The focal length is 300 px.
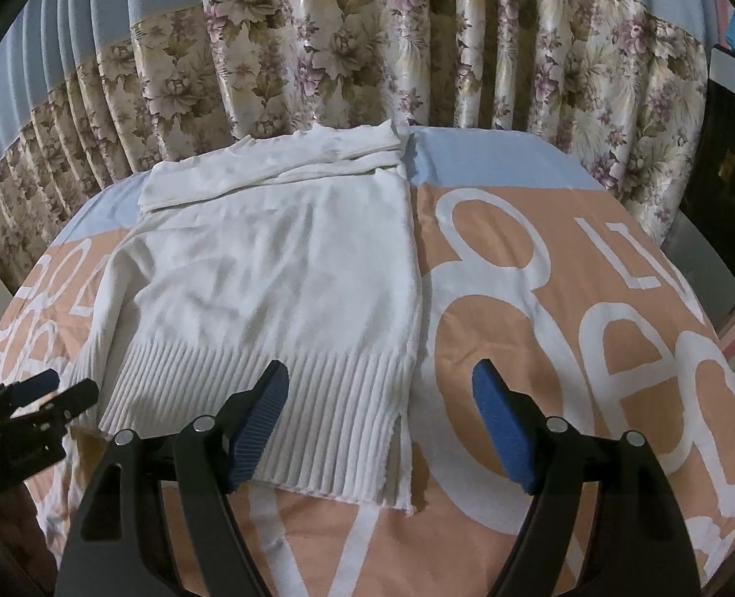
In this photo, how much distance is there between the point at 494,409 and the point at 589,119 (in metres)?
0.80

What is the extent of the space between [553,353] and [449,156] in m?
0.31

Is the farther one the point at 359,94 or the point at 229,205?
the point at 359,94

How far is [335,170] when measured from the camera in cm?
35.0

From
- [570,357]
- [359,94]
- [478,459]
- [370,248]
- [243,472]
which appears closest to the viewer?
[243,472]

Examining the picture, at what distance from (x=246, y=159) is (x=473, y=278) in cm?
35.6

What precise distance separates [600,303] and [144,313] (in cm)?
39.0

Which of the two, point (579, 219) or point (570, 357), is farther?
point (579, 219)

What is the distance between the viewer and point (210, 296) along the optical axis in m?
0.22

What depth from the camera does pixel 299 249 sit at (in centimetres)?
25.4

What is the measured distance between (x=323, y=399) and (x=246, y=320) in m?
0.09

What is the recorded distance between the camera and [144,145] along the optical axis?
2.094 feet

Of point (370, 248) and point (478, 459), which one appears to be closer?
point (478, 459)

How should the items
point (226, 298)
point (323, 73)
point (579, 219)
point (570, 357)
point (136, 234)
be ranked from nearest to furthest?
point (570, 357), point (226, 298), point (579, 219), point (136, 234), point (323, 73)

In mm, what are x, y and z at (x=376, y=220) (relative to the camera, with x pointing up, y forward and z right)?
(73, 275, 8)

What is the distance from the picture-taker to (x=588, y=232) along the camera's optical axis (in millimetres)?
253

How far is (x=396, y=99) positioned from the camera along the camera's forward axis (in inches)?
22.63

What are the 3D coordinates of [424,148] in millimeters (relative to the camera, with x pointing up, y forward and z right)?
(216, 393, 82)

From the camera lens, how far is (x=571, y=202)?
0.29m

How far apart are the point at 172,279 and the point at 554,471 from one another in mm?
300

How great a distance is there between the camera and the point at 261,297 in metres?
0.22

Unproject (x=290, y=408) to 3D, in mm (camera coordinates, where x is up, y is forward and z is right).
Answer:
(-64, 162, -45)

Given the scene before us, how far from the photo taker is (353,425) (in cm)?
15.3
